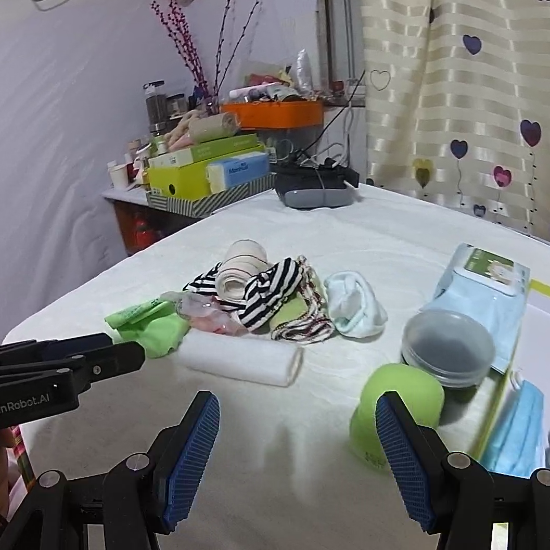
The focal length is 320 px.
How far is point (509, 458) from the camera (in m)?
0.150
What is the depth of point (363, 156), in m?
0.808
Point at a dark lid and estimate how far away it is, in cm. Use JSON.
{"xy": [448, 348], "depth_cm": 19.9}
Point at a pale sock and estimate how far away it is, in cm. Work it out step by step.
Pixel: (357, 304)
Edges: (330, 317), (375, 295)
Apparent size = sqrt((375 - 330)^2 + (317 - 295)^2) = 50 px
Real size: about 4.3 cm
Depth = focal length * real size / apparent size = 320 * 4.3 / 50 = 27.5 cm
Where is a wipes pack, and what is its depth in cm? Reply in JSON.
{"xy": [489, 281], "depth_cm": 23.8}
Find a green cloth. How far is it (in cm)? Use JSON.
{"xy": [146, 328], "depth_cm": 30.6}
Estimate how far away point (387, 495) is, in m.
0.177
